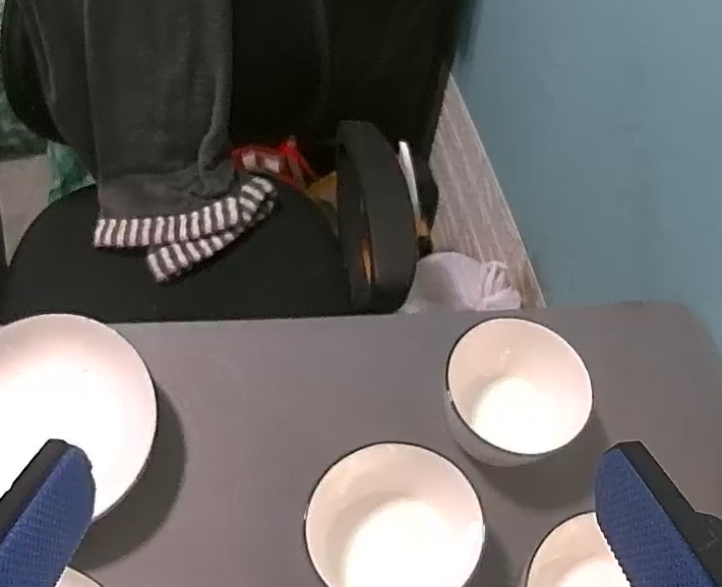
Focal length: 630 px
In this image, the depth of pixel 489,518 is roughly 40.7 cm.
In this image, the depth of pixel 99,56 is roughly 69.6 cm.
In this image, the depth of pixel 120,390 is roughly 41.7 cm.
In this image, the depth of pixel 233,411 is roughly 43.6 cm.
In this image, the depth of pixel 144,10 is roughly 67.6 cm.
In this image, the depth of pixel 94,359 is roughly 42.7 cm.
